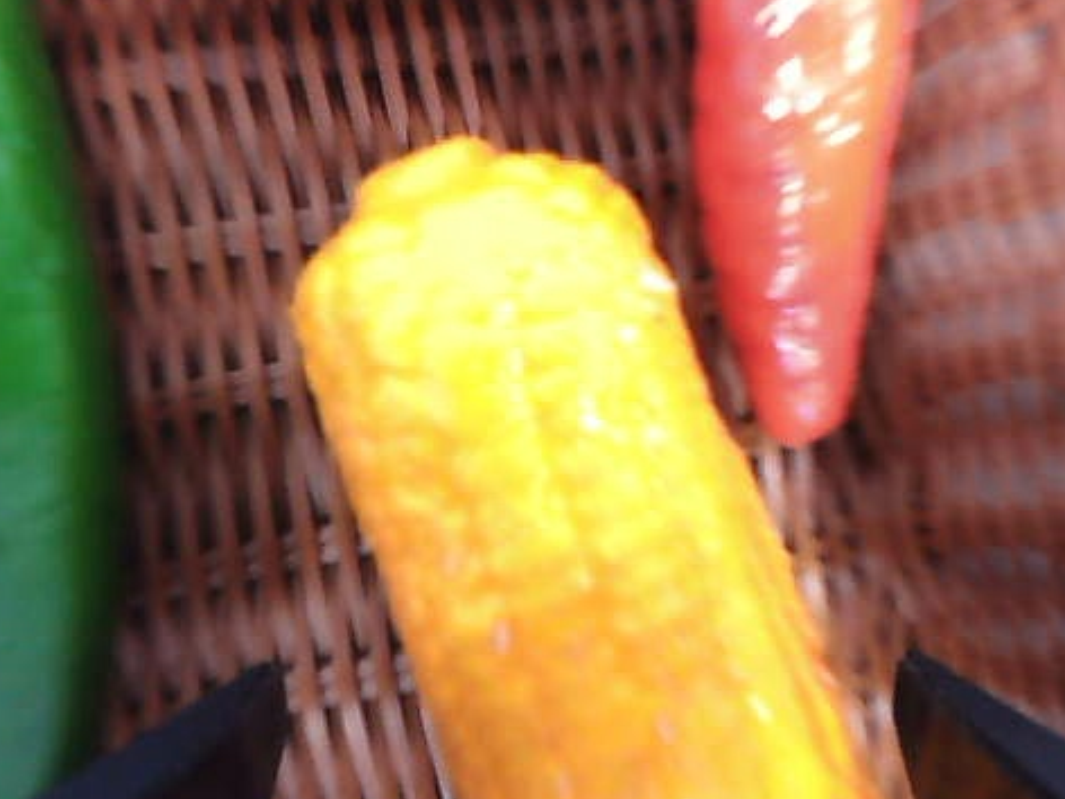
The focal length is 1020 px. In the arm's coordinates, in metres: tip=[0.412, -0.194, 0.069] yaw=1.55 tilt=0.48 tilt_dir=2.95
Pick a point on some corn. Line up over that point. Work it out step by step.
Corn: pixel (630, 691)
Where the gripper would land: (602, 685)
Gap right in the picture ≈ 0.002 m
Gap up in the picture ≈ 0.001 m
Picture right, in the arm's axes = (cos(yaw), sin(yaw)) = (cos(1.55), sin(1.55)) = (0.021, 1.000)
Picture up, in the arm's axes = (-sin(yaw), cos(yaw)) = (-1.000, 0.021)
Move = gap right × picture right + gap up × picture up = 0.002 × (0.021, 1.000) + 0.001 × (-1.000, 0.021) = (-0.001, 0.002) m
Goal = tip + move = (0.412, -0.194) + (-0.001, 0.002) = (0.411, -0.192) m
Distance to move = √((-0.001)² + 0.002²) = 0.002 m
Lined up already (within 0.02 m)? 0.002 < 0.02, so yes
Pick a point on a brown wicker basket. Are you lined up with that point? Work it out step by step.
Brown wicker basket: pixel (1052, 499)
Where the gripper would land: (602, 685)
Gap right in the picture ≈ 0.062 m
Gap up in the picture ≈ 0.022 m
Picture right, in the arm's axes = (cos(yaw), sin(yaw)) = (cos(1.55), sin(1.55)) = (0.021, 1.000)
Picture up, in the arm's axes = (-sin(yaw), cos(yaw)) = (-1.000, 0.021)
Move = gap right × picture right + gap up × picture up = 0.062 × (0.021, 1.000) + 0.022 × (-1.000, 0.021) = (-0.021, 0.062) m
Goal = tip + move = (0.412, -0.194) + (-0.021, 0.062) = (0.391, -0.132) m
Distance to move = √((-0.021)² + 0.062²) = 0.065 m
Lined up (within 0.02 m)? 0.065 ≥ 0.02, so no
